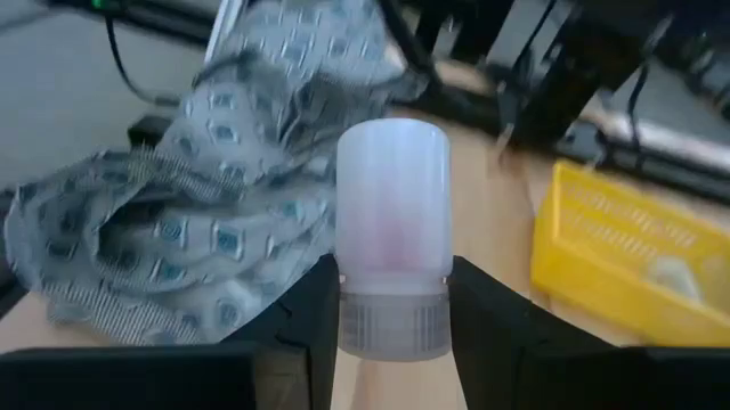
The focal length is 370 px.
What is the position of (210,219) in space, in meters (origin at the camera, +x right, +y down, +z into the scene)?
(-0.080, 0.006, 0.196)

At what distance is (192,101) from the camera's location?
24.4cm

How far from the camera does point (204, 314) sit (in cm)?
18.5

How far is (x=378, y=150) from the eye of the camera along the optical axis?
97mm

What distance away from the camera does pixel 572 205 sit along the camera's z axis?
33.8 cm

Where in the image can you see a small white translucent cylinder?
(392, 216)

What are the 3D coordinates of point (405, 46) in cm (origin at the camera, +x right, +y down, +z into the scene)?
(4.6, -17.1, 38.8)

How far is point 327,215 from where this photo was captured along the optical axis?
0.232 metres

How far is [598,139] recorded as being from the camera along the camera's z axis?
1.452ft

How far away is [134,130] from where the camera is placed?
0.311 meters

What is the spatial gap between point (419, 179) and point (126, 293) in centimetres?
15.5

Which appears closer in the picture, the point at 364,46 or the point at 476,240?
the point at 364,46

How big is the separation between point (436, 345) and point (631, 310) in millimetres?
251

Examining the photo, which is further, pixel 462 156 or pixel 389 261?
pixel 462 156

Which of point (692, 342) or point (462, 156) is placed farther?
point (462, 156)

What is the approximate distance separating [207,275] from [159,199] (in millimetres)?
50

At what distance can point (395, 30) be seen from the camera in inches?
14.94

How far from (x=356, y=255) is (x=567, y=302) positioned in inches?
10.28
